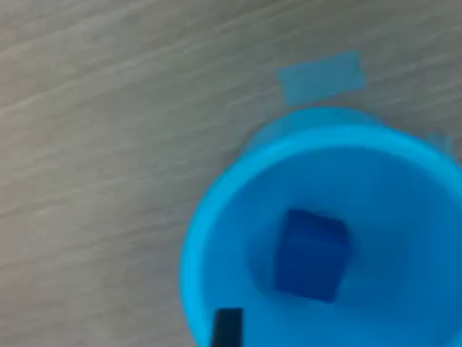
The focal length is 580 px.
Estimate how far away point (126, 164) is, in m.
0.255
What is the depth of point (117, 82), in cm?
24.6
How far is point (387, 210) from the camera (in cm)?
24.6
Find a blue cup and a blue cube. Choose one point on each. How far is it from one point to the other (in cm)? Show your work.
Blue cup: at (418, 291), depth ~ 22.1 cm
Blue cube: at (313, 250), depth ~ 22.7 cm
Offset across the image ~ 4.1 cm
Depth offset = 22.7 - 22.1 = 0.6 cm
Total distance = sqrt(offset across the image**2 + depth offset**2) = sqrt(4.1**2 + 0.6**2) = 4.1 cm
